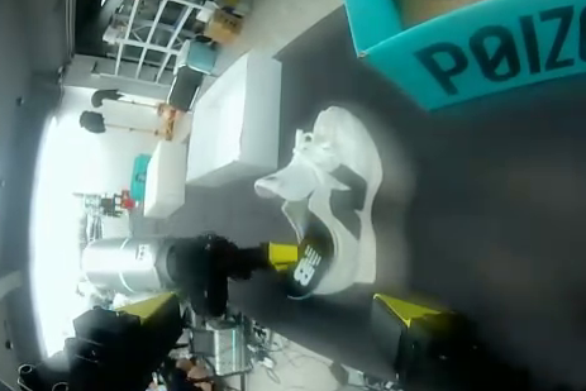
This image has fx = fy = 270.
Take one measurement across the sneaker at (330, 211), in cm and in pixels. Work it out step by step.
Physical size ~ 23.2 cm
Edges: (304, 132), (353, 282)
Apparent size = sqrt((353 - 304)**2 + (282 - 132)**2) = 158 px
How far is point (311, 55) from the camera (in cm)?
53.1
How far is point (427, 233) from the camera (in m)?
0.310
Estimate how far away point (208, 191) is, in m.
0.938
